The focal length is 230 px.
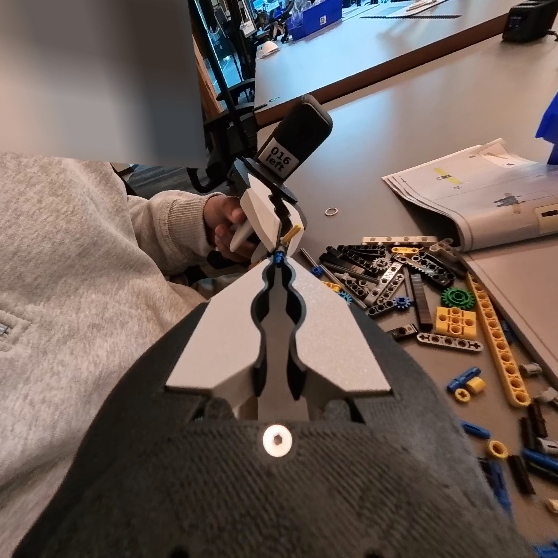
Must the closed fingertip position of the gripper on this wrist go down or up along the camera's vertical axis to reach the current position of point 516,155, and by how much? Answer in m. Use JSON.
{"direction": "up", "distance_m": 0.128}

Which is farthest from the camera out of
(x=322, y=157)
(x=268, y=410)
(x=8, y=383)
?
(x=322, y=157)

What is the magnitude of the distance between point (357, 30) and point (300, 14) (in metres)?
0.64

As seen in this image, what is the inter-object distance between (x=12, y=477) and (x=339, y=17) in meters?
2.19

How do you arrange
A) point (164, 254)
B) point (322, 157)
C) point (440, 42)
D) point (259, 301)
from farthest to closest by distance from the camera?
point (440, 42) > point (322, 157) > point (164, 254) > point (259, 301)

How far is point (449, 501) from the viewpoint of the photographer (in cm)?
4.2

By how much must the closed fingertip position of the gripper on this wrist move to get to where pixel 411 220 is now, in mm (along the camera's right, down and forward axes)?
(149, -52, 111)

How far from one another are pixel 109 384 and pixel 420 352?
0.757ft

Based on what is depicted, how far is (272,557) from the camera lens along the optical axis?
37 millimetres

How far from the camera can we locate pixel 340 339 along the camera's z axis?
0.08 meters

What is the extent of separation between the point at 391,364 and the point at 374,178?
1.090 ft

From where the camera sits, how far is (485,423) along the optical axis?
14.2 centimetres

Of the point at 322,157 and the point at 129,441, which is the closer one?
the point at 129,441

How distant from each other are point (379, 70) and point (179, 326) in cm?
78.6

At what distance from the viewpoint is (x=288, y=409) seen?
0.18 m

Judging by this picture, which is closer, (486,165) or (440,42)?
(486,165)

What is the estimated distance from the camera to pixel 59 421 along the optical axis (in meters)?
0.14

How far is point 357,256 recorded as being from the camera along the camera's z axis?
244 mm

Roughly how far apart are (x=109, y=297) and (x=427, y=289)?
0.28m

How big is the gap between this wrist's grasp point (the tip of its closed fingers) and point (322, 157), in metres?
0.35

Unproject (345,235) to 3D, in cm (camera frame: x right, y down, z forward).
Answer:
(8.0, -5.2, 28.1)

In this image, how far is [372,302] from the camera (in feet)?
0.68

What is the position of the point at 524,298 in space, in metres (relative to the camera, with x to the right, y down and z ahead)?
(0.178, 0.014, 0.170)

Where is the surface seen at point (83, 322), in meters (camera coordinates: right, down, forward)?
(-0.150, 0.034, 0.180)

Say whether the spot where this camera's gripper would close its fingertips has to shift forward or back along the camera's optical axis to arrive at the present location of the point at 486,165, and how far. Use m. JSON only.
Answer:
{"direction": "forward", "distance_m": 0.123}

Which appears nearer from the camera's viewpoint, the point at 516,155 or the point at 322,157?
the point at 516,155

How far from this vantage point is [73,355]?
0.16 metres
